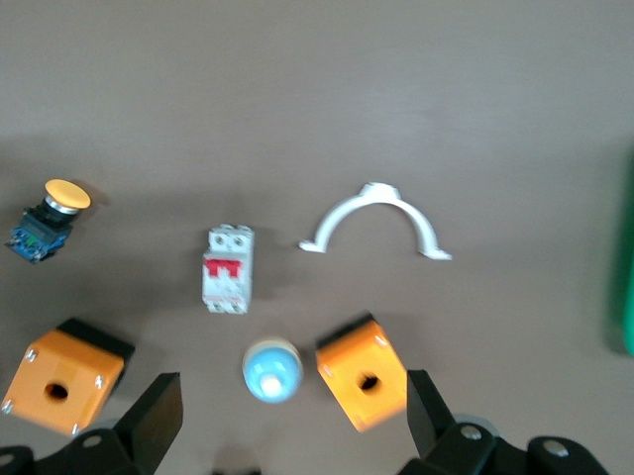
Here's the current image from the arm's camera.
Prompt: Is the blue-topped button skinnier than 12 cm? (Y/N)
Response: Y

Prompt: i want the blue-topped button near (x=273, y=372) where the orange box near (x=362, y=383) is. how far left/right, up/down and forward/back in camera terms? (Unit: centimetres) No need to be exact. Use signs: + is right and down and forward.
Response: [+9, +1, -1]

